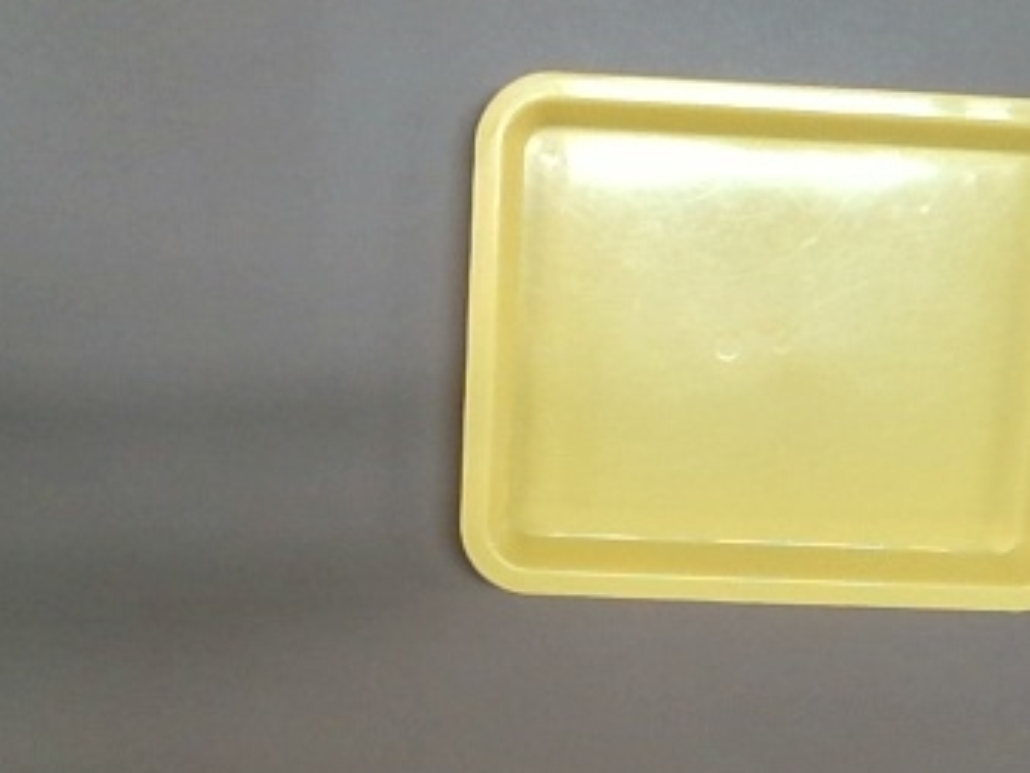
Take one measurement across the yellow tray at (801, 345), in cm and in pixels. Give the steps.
Actual size ≈ 26.2 cm
Edge pixels: (782, 602), (810, 87)
Size in pixels = √((810 - 782)² + (602 - 87)²) = 516 px
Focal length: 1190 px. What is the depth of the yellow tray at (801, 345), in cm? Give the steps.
Distance = focal length × actual size / size in pixels = 1190 × 26.2 / 516 = 60.4 cm
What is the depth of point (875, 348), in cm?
62.8
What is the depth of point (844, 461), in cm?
63.9
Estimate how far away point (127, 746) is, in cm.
65.7
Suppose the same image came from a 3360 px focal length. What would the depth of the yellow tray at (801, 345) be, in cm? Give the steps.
Distance = focal length × actual size / size in pixels = 3360 × 26.2 / 516 = 170.6 cm
